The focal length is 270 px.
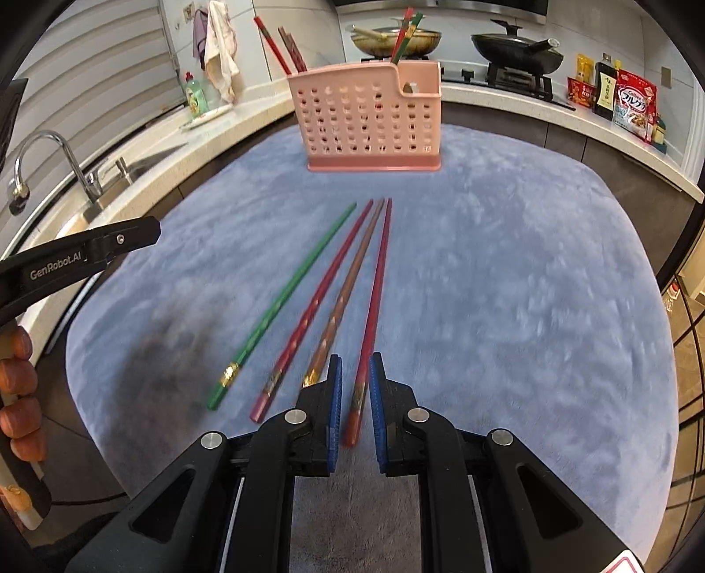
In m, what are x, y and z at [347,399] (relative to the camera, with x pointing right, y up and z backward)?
(-0.004, -0.064, -0.162)

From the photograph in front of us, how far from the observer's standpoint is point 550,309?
17.7 cm

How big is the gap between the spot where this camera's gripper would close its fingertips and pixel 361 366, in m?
0.044

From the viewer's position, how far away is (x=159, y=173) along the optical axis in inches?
14.21

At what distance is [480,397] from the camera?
0.490ft

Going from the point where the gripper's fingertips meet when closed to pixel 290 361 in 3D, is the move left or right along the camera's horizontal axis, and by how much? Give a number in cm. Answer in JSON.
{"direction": "left", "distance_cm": 4.5}

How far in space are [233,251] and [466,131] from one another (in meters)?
0.466

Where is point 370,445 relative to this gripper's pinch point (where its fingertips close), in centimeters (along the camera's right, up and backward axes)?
(0.9, -5.0, -1.3)

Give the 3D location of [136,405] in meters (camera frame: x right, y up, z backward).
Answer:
(-0.189, -0.095, -0.166)

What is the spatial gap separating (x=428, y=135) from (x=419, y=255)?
17.8cm

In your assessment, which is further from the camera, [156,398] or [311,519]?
[156,398]

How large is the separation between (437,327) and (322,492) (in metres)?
0.132

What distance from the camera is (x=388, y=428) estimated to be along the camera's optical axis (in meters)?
0.073

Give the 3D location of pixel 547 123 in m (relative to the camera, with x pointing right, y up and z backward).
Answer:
(0.495, 0.441, -0.458)

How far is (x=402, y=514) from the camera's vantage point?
114 millimetres

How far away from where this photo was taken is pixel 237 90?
69.3 centimetres

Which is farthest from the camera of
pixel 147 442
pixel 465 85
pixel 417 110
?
pixel 465 85

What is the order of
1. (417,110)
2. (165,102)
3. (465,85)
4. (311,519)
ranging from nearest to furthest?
(311,519), (417,110), (465,85), (165,102)

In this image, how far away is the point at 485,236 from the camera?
0.235 meters

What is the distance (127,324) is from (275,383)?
209 mm

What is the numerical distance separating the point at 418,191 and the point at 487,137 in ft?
0.882

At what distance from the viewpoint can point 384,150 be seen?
0.311 meters

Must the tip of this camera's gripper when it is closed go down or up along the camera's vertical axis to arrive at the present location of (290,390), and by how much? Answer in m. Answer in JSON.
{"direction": "down", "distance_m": 0.025}

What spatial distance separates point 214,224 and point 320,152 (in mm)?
169

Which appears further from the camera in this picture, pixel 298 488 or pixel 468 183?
pixel 468 183

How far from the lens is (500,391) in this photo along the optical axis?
0.149 m
